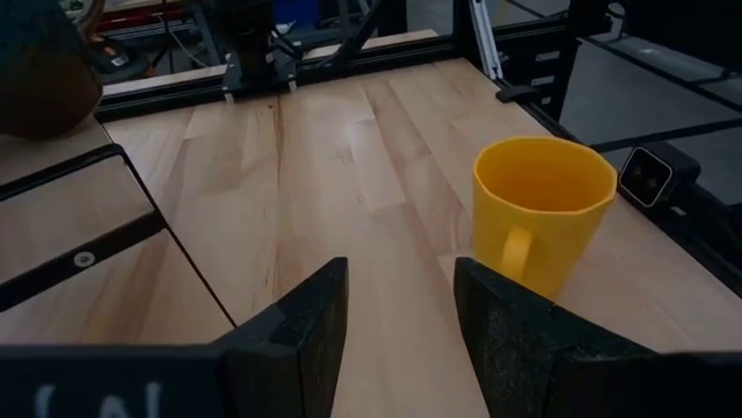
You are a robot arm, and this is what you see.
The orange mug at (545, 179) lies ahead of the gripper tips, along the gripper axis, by 18.4 centimeters.
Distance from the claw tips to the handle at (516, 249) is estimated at 13.0 centimeters.
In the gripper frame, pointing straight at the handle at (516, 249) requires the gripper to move down.
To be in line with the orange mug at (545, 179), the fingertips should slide 12.2 centimeters right.
